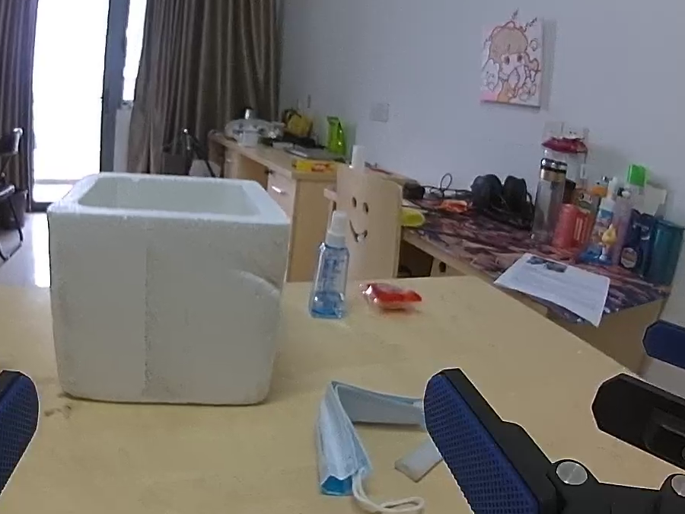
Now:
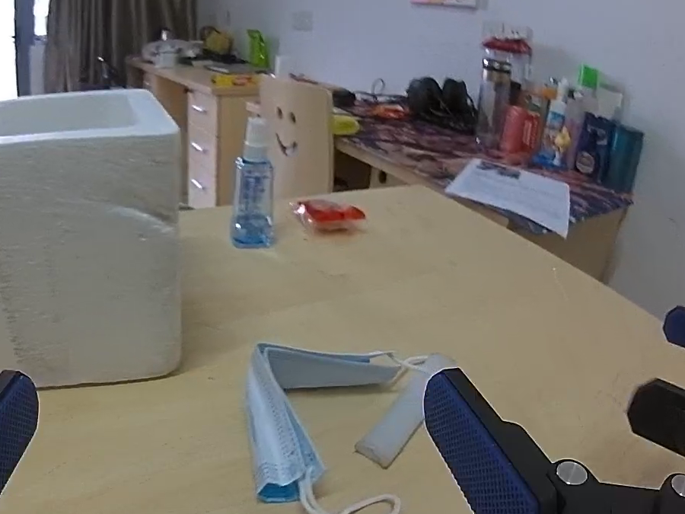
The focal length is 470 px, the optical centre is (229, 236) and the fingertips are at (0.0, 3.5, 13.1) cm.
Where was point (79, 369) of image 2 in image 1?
[190, 391]
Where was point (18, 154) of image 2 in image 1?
[177, 226]
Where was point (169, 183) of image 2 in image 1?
[281, 259]
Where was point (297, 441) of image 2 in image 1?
[355, 450]
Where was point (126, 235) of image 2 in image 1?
[246, 293]
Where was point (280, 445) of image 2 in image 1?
[341, 452]
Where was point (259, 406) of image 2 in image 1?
[327, 426]
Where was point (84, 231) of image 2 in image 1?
[217, 287]
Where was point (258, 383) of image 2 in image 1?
[328, 409]
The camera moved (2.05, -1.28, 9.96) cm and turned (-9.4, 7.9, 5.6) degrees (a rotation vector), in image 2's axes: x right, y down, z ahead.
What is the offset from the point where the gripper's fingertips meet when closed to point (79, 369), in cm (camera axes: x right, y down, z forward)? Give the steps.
Match in image 1: (190, 391)
Lens distortion: too large to triangulate
Estimated depth: about 27.4 cm
Right of the camera: about -9.4 cm
Down from the camera: about 8.3 cm
From the fingertips = (right, down, depth) - fingertips = (-9.4, 8.3, 27.4) - (0.0, 3.5, 13.1) = (-9.4, 4.8, 14.3) cm
Would the fingertips close on that exact spot? no
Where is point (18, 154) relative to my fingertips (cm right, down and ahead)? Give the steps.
Match in image 1: (177, 226)
Lens distortion: too large to triangulate
Estimated depth: about 21.0 cm
Right of the camera: about -10.3 cm
Down from the camera: about -4.0 cm
From the fingertips = (right, down, depth) - fingertips = (-10.3, -4.0, 21.0) - (0.0, 3.5, 13.1) = (-10.3, -7.5, 7.9) cm
Would the fingertips close on that exact spot? no
